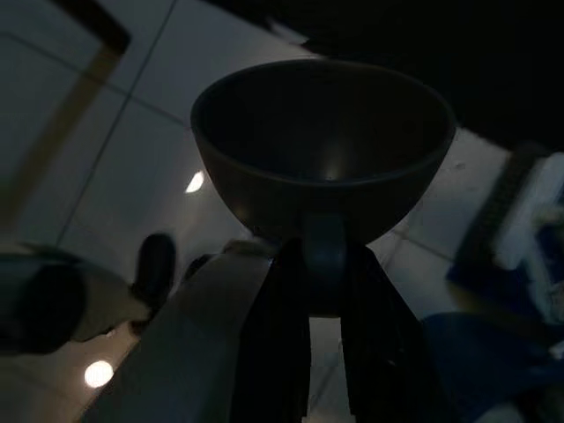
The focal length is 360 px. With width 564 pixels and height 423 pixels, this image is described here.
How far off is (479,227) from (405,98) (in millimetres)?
537

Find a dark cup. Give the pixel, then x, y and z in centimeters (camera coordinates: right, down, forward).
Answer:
(322, 150), at (2.1, -2.8, 18.3)

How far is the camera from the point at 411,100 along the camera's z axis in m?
0.146

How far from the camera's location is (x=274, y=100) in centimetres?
17.0

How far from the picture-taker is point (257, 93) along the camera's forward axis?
0.164 m

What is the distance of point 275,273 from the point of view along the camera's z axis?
0.282 ft

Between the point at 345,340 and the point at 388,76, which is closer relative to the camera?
the point at 345,340

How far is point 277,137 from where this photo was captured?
0.582 feet

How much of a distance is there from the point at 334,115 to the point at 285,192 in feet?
0.294

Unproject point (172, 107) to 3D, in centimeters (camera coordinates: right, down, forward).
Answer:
(-19.9, -17.5, 64.5)

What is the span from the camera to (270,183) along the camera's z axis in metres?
0.100

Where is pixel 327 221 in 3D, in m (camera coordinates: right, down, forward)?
(0.012, 0.005, 0.097)

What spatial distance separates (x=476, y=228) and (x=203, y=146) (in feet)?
1.975

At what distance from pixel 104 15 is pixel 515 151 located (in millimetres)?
721

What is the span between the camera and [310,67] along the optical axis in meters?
0.168

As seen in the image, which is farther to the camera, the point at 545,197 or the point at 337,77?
the point at 545,197

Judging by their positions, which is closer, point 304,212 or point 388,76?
point 304,212

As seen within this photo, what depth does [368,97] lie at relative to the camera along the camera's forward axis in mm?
164
